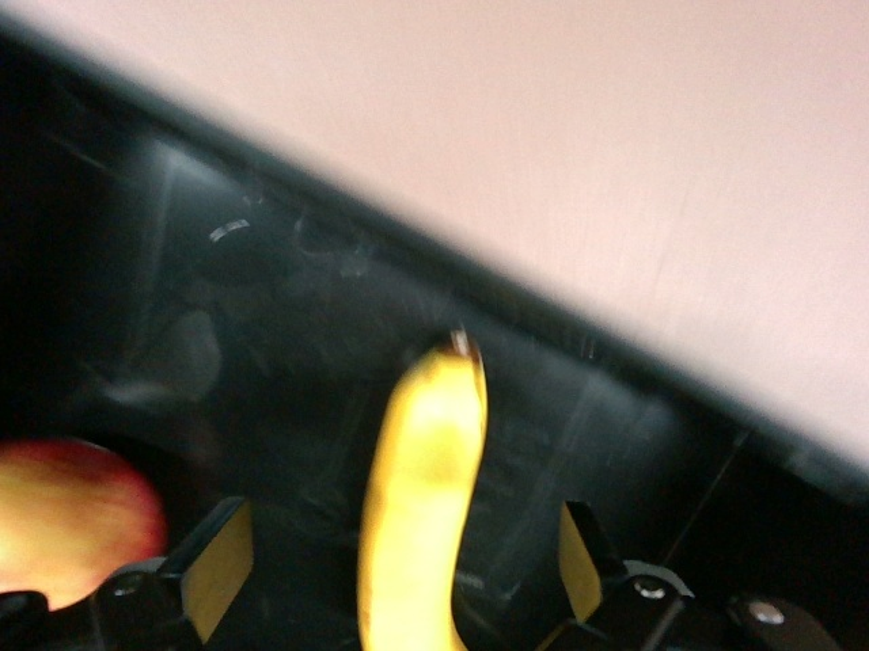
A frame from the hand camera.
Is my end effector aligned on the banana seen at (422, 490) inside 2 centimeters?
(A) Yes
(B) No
A
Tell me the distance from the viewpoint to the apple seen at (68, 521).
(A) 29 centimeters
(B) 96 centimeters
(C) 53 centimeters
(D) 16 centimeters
D
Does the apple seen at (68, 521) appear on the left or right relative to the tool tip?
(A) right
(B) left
B
